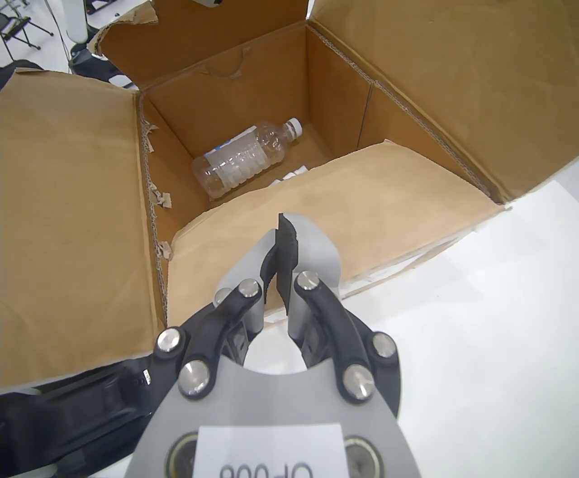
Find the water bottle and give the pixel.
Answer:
(244, 155)

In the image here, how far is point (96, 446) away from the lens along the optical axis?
53.0 centimetres

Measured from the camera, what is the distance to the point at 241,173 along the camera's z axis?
0.33m

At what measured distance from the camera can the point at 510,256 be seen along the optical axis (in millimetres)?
252

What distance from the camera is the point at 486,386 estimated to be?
0.692 feet

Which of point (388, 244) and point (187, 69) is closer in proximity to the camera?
point (388, 244)

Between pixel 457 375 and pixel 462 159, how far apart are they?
23.1cm

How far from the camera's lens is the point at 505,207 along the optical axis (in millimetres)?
128

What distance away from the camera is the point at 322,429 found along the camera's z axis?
5.2cm

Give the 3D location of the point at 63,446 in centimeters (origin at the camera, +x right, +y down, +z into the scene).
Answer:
(-54.5, 53.7, 47.0)

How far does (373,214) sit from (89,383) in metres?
0.86

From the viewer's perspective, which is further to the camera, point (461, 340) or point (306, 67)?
point (306, 67)

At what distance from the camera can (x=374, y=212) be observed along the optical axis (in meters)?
0.16

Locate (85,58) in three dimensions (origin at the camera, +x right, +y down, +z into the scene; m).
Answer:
(-1.388, -1.257, 1.410)

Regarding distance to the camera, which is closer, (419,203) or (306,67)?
(419,203)

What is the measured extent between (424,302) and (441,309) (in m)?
0.02

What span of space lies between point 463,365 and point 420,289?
9.1 centimetres

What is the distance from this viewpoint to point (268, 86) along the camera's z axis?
30.7cm
